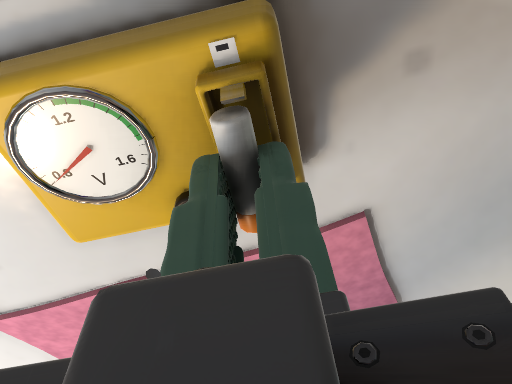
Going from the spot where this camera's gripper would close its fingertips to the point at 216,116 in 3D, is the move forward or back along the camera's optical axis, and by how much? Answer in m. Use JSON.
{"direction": "back", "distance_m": 0.019}

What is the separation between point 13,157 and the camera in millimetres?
162

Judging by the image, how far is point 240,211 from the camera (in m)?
0.157

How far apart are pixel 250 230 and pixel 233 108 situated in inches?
1.89

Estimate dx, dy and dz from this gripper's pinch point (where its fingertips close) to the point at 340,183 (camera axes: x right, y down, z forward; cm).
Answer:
(4.9, 0.0, 6.4)

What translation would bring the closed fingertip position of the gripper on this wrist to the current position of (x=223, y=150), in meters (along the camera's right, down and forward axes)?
(-0.007, -0.009, -0.016)

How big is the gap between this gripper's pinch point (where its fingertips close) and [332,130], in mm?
61

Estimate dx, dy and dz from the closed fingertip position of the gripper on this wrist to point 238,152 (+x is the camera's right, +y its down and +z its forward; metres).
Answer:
(-0.002, -0.009, -0.017)

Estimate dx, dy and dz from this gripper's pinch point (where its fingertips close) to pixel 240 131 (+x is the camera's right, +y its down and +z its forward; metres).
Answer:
(-0.001, -0.015, -0.021)

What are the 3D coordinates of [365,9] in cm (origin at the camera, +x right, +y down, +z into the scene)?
(4.2, -7.1, 15.9)

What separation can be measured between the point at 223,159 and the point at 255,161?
11 mm

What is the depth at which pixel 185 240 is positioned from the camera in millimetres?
112

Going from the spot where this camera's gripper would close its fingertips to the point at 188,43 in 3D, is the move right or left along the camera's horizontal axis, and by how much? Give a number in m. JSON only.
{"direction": "left", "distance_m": 0.019}

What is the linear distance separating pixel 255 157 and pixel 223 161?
11 mm

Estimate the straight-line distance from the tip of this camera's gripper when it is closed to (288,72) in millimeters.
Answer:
52

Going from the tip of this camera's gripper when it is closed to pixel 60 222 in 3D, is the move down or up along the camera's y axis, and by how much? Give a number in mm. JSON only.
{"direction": "down", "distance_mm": 19}

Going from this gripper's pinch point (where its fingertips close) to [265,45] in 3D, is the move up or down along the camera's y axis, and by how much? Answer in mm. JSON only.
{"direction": "up", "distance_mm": 45}

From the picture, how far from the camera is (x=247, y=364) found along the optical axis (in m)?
0.044

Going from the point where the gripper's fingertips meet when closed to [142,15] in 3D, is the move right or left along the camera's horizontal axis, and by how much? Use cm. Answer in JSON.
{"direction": "left", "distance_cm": 3.9}

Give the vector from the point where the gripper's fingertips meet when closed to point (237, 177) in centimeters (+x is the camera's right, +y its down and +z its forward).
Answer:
(-0.3, 0.0, -1.1)
